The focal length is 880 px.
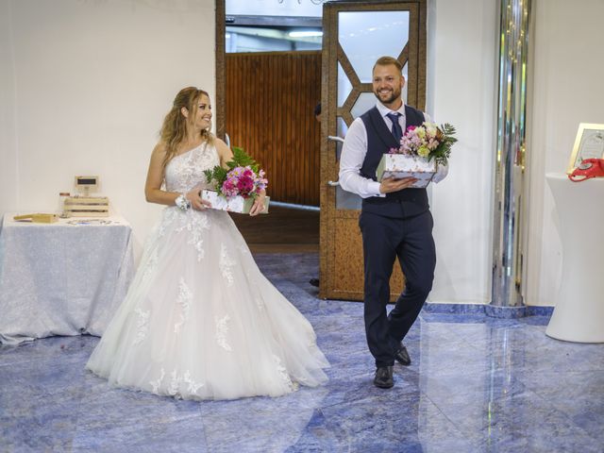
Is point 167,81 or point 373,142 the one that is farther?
point 167,81

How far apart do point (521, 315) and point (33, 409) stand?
3817 millimetres

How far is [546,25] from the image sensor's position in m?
6.61

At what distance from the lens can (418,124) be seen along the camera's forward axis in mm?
4719

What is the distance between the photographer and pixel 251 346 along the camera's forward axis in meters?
4.64

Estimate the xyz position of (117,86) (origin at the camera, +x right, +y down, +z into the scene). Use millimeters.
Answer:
(-1360, -1033, 6496)

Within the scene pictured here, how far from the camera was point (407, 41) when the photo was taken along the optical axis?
6.90 m

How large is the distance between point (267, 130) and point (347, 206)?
896 cm

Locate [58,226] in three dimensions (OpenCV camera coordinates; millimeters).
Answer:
(-1608, -3, 5812)

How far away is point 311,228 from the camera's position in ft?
40.3

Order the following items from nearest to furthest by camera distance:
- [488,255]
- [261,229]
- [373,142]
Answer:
[373,142] → [488,255] → [261,229]

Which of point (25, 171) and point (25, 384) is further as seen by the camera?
point (25, 171)

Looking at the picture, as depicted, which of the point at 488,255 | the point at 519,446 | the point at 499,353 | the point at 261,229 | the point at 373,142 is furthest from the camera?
the point at 261,229

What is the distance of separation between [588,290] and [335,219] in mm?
2129

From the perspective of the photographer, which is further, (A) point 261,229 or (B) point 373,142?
(A) point 261,229

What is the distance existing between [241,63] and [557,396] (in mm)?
12006

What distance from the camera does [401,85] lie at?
15.4 ft

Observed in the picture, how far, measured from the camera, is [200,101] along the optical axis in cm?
493

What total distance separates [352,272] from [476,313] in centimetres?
104

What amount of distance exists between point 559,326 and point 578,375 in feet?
3.01

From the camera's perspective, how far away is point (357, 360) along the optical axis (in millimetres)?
5371

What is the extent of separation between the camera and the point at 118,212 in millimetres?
6539

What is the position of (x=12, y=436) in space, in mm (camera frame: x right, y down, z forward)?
(-1309, 950, 3990)
